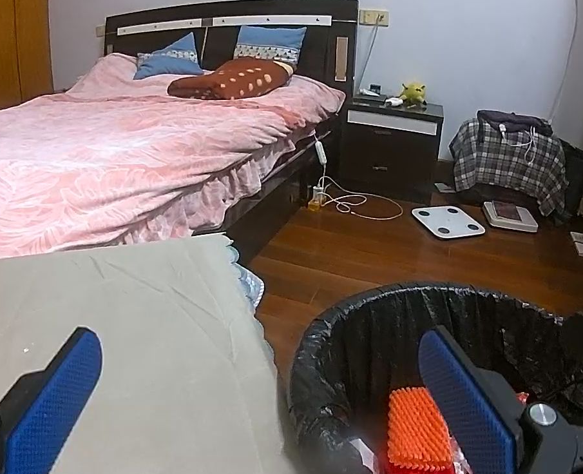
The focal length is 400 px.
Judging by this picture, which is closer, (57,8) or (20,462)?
(20,462)

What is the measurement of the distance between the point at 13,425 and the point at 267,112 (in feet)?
4.923

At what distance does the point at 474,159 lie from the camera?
73.08 inches

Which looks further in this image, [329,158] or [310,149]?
[329,158]

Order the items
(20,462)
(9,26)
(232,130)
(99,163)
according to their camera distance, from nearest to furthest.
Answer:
1. (20,462)
2. (99,163)
3. (232,130)
4. (9,26)

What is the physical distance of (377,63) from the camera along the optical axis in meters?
2.104

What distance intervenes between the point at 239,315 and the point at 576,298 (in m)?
1.469

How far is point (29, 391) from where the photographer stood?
0.239ft

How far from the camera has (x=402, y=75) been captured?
2080 millimetres

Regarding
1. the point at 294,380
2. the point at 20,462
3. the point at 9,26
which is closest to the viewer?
the point at 20,462

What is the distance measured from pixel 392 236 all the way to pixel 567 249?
92.5 centimetres

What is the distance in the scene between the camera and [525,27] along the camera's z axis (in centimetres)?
169.1

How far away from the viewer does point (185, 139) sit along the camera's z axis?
1072 millimetres

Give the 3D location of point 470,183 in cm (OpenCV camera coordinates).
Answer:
(93.9, -27.1, 191.1)

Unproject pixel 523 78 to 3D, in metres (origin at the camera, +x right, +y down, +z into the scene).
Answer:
(1.319, -0.866, 1.818)

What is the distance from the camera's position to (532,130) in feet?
5.634

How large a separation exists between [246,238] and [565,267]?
1.387 meters

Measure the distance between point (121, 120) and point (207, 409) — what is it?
1.266 metres

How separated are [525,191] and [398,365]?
1820mm

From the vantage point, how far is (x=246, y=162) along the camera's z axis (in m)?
1.307

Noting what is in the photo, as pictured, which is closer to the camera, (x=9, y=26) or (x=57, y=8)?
(x=9, y=26)

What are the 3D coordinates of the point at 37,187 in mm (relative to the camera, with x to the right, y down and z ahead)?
(-529, -101, 702)

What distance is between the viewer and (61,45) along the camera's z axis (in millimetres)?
2890
